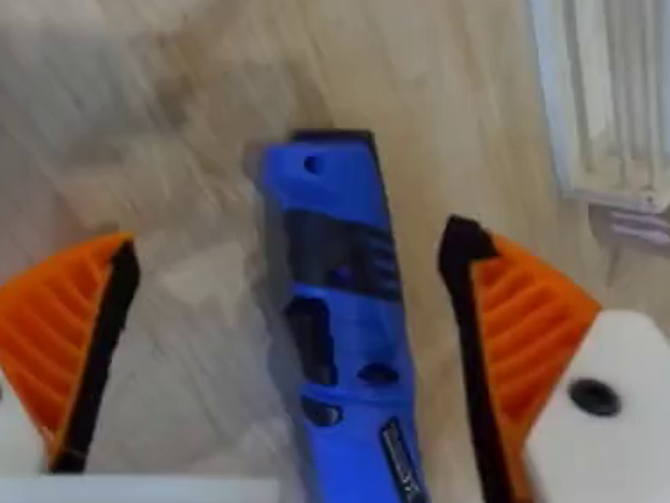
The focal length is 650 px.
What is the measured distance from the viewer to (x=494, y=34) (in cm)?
32.1

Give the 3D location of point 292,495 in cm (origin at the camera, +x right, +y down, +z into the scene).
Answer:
(-2.0, 11.0, 29.5)

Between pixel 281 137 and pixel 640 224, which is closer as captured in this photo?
pixel 281 137

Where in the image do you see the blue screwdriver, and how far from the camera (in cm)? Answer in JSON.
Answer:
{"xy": [342, 372], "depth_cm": 23.3}

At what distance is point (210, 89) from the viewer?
22.6 cm

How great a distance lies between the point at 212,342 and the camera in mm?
250

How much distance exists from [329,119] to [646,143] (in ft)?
0.587

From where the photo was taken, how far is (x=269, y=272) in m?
0.262

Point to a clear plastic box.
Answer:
(633, 52)

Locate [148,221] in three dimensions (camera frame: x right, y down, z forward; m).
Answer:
(-0.065, -0.010, 0.221)

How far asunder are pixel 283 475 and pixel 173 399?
74 millimetres

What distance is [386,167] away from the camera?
0.957 feet

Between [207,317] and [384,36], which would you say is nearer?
[207,317]

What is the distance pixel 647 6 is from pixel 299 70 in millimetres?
172

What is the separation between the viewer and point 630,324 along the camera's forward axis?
5.53 inches

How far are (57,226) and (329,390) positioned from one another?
0.109 meters

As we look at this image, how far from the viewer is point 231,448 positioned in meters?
0.267

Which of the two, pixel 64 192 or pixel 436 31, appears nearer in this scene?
pixel 64 192

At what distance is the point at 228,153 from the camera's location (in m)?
0.237
